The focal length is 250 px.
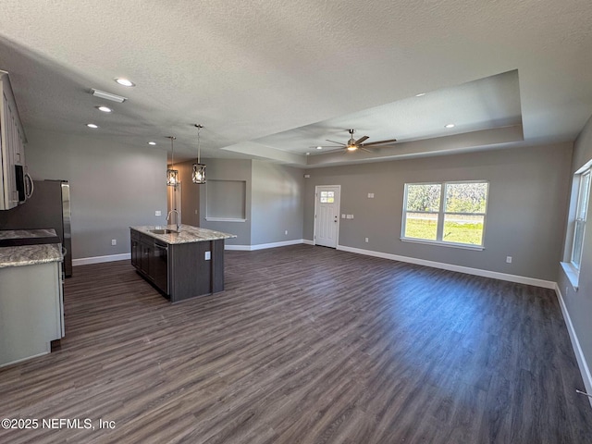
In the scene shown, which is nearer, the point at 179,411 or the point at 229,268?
the point at 179,411

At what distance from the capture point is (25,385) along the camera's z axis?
1.98 m

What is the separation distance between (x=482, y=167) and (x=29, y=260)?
6991mm

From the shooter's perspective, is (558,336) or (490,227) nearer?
(558,336)

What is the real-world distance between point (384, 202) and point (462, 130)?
2411 mm

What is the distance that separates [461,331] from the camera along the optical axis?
9.89 ft

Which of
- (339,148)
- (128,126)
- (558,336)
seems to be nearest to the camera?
(558,336)

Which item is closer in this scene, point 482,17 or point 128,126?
point 482,17

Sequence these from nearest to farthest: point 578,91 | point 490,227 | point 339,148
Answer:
point 578,91 → point 490,227 → point 339,148

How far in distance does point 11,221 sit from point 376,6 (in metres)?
5.61

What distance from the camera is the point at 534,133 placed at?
3.83 m

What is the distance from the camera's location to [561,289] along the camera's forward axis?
13.1 ft

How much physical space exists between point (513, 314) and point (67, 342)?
538 cm

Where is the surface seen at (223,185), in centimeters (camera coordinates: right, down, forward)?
(-213, -107, 748)

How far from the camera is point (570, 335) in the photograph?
2.94 m

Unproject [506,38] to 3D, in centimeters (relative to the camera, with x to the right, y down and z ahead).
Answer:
(139, -121, 168)

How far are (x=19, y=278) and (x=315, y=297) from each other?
329 cm

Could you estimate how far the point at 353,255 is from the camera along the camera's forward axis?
276 inches

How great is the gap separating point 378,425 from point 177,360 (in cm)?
176

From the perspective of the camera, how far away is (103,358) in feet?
7.65

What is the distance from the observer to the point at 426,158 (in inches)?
235

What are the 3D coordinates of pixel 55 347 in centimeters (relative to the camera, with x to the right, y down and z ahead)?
(-233, 122, 247)

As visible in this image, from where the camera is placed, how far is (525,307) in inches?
147
